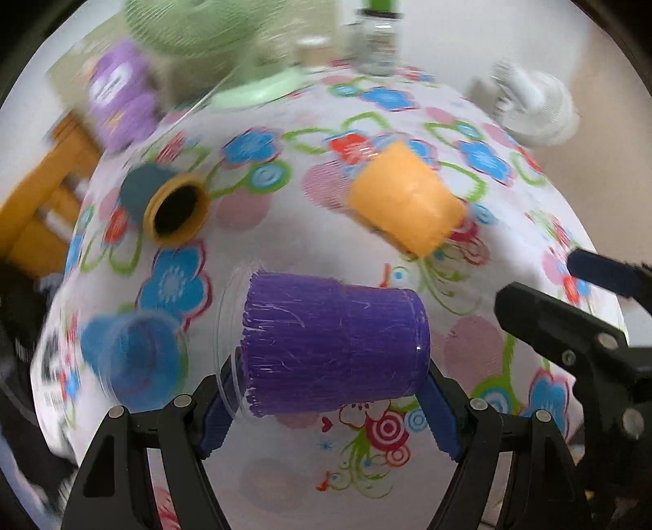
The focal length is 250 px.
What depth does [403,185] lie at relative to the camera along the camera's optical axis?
14.8cm

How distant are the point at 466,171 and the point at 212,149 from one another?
1.013 feet

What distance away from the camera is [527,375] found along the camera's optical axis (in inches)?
5.86

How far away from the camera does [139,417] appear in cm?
6.1

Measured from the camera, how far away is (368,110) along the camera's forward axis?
28.0 centimetres

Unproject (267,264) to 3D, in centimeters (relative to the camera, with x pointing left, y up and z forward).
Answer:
(4.8, 1.5, 19.4)

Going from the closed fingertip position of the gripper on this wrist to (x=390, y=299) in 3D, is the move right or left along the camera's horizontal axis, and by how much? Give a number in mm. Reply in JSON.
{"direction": "right", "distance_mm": 26}

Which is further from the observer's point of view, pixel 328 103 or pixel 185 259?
pixel 328 103

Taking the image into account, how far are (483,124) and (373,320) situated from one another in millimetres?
398

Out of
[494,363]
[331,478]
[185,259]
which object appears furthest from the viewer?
[185,259]

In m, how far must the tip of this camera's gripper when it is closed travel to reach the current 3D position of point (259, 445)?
0.091

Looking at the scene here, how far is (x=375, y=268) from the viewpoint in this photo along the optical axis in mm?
189

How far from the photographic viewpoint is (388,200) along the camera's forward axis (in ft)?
0.509

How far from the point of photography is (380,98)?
29.6 centimetres

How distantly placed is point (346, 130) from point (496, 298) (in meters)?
0.266

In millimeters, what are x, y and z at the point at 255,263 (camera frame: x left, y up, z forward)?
(58, 16, 194)

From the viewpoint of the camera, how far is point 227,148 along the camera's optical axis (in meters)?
0.257

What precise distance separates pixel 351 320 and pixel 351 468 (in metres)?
0.121

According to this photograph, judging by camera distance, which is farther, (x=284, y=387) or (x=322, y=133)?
(x=322, y=133)

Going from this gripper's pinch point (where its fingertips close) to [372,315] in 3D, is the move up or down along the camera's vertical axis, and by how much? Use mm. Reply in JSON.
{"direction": "up", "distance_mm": 23}

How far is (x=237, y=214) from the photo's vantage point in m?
0.215

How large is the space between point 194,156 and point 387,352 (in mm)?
321

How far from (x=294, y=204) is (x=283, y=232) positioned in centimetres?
3.1

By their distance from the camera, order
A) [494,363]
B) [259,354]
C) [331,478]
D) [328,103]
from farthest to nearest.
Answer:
[328,103] → [494,363] → [331,478] → [259,354]

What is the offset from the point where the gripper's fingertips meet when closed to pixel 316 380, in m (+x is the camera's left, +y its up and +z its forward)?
(0.004, 0.001, -0.048)

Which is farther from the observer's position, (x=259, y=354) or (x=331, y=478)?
(x=331, y=478)

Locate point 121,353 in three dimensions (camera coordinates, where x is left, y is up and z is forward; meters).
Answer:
(0.191, -0.064, 0.166)
